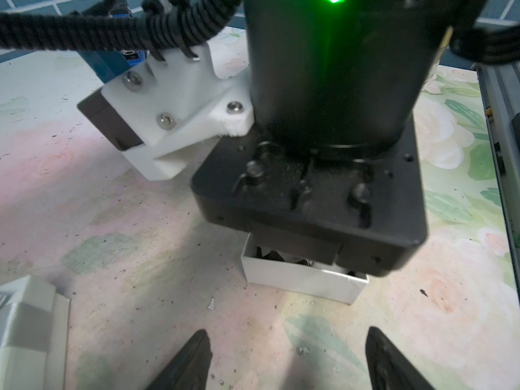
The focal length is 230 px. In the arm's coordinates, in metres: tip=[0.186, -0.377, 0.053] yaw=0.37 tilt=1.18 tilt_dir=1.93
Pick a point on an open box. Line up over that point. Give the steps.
Open box: pixel (303, 283)
Going straight down, the gripper lands at: (285, 350)
Offset right in the image ~ 0.009 m
Offset up in the image ~ 0.029 m
Image right, in the arm's axes = (cos(yaw), sin(yaw)) = (cos(0.37), sin(0.37)) = (0.932, 0.362)
Image up, in the arm's axes = (-sin(yaw), cos(yaw)) = (-0.362, 0.932)
Move = offset right * image right + offset up * image up = 0.009 * (0.932, 0.362) + 0.029 * (-0.362, 0.932) = (-0.002, 0.030) m
Target = tip + move = (0.186, -0.377) + (-0.002, 0.030) = (0.184, -0.347) m
Distance to move = sqrt((-0.002)**2 + 0.030**2) = 0.030 m
Lined up before moving (within 0.02 m)? 0.030 >= 0.02, so no
